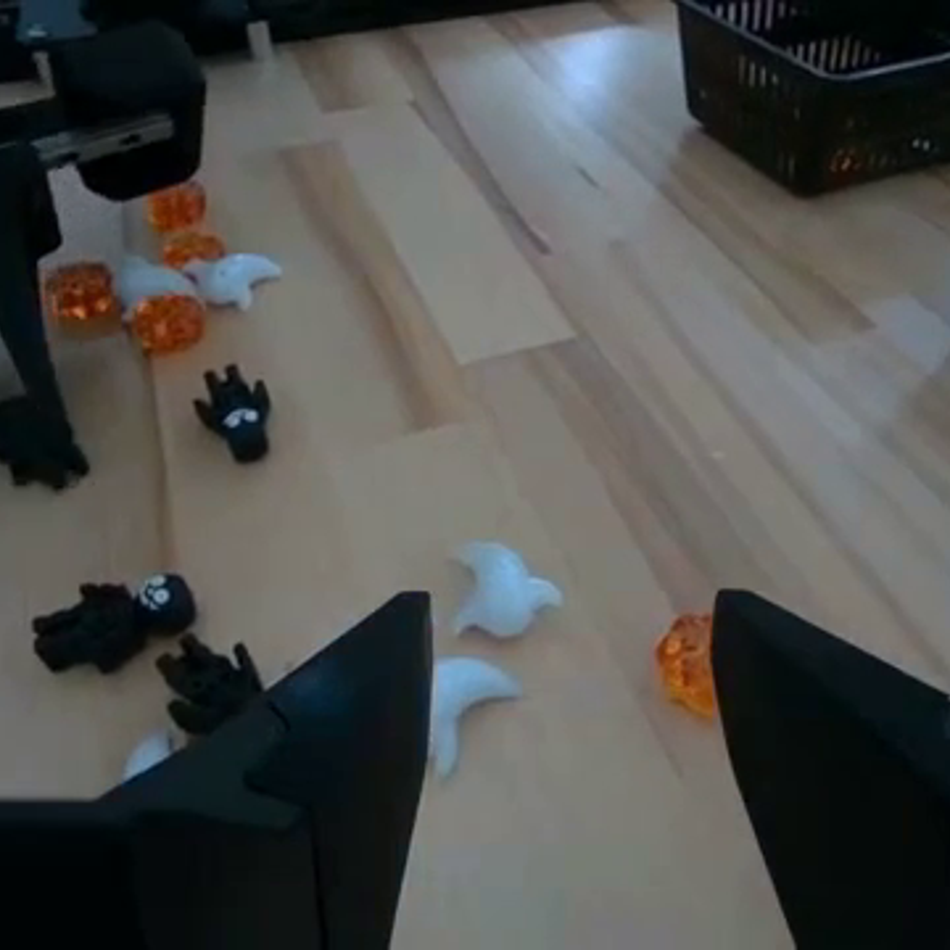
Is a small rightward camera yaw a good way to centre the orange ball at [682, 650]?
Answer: yes
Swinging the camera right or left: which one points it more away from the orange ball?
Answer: left
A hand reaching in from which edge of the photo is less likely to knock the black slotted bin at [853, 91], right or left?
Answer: left
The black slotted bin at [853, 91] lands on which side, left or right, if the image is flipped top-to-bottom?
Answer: right
